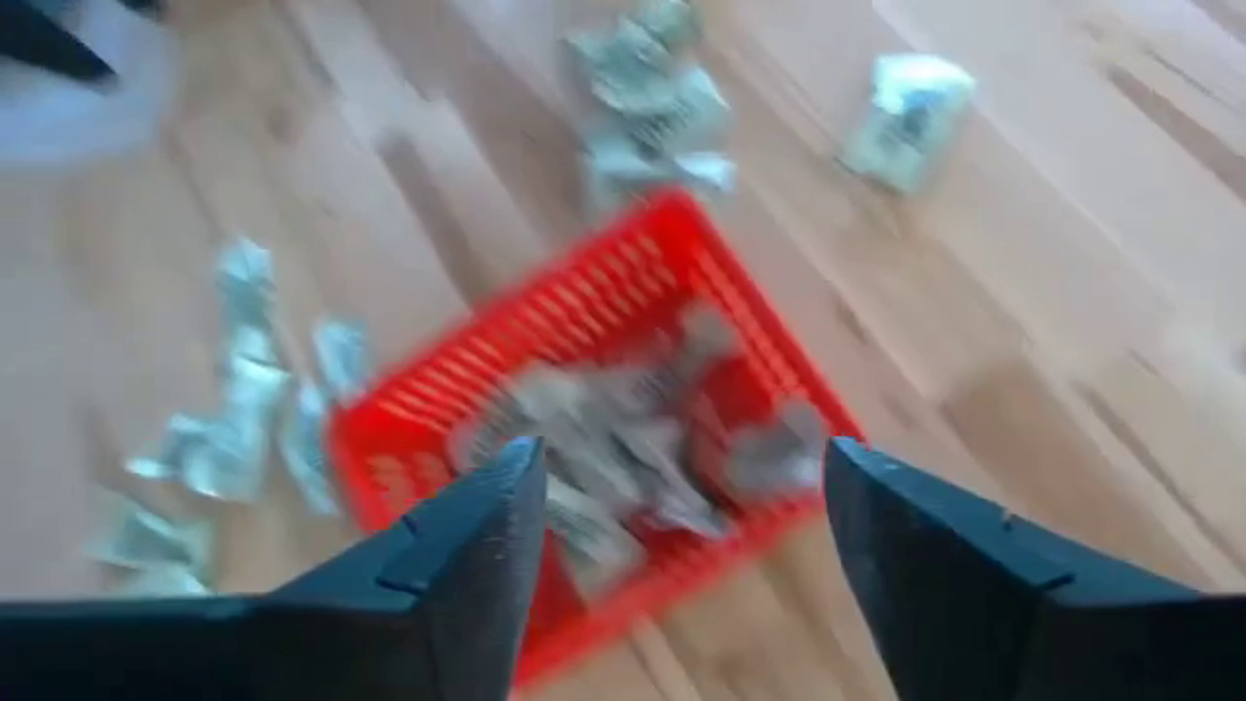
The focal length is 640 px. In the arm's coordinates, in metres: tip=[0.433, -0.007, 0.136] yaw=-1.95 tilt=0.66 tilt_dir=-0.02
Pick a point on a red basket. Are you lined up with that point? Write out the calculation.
Red basket: at (608, 295)
Where the gripper would land if lowered straight down: (753, 488)
Gap right in the image ≈ -0.051 m
Gap up in the image ≈ 0.073 m
Image right, in the arm's axes = (cos(yaw), sin(yaw)) = (cos(-1.95), sin(-1.95)) = (-0.370, -0.929)
Image up, in the arm's axes = (-sin(yaw), cos(yaw)) = (0.929, -0.370)
Move = gap right × image right + gap up × image up = -0.051 × (-0.370, -0.929) + 0.073 × (0.929, -0.370) = (0.087, 0.020) m
New position = tip + move = (0.433, -0.007) + (0.087, 0.020) = (0.520, 0.013) m
Length of the move = √(0.087² + 0.020²) = 0.089 m
Lined up (within 0.02 m)? 0.089 ≥ 0.02, so no
